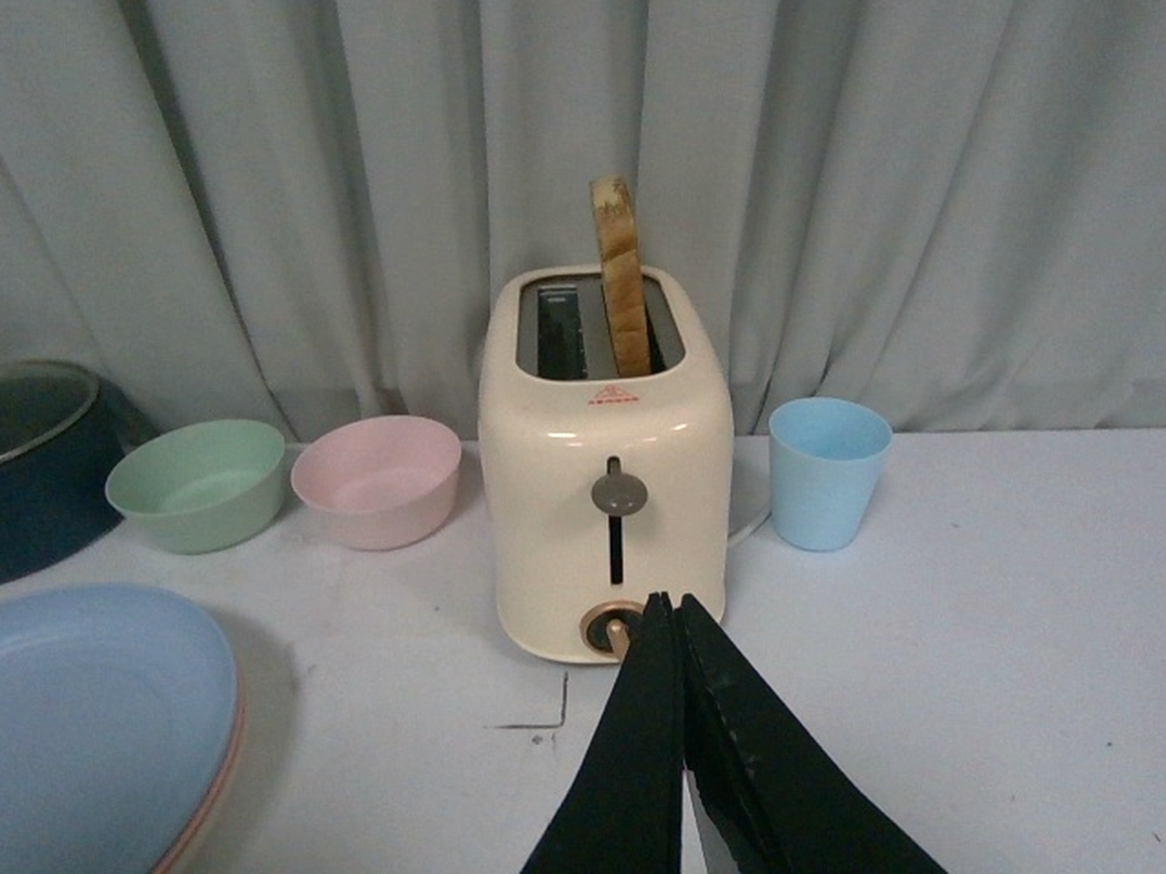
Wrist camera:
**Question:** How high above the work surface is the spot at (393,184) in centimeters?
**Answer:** 21.8 centimetres.

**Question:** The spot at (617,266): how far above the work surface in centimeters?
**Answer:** 20.3 centimetres.

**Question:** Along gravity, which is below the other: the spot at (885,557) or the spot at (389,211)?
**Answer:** The spot at (885,557).

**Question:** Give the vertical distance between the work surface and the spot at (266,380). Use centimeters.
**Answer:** 6.3 centimetres.

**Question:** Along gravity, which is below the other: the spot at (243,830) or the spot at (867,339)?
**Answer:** The spot at (243,830).

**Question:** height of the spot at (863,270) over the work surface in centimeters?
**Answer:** 15.0 centimetres.

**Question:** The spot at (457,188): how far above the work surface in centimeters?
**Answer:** 21.2 centimetres.

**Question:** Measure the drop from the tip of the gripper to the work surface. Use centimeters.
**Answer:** 25.9 centimetres.

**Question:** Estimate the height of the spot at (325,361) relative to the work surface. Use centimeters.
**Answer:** 7.9 centimetres.

